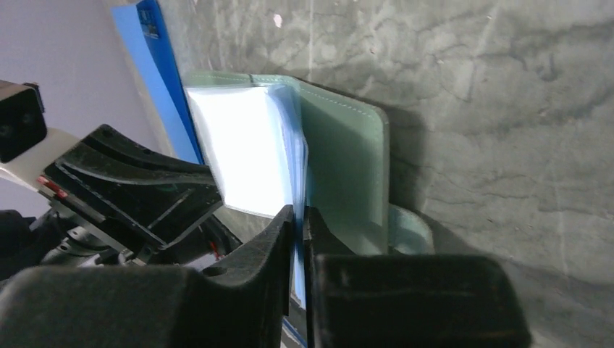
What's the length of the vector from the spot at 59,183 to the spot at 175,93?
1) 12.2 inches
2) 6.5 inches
2
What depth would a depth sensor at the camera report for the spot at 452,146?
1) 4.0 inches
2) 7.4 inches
1
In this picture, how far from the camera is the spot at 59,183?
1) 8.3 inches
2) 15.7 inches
1
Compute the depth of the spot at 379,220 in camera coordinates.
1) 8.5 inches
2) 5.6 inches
2
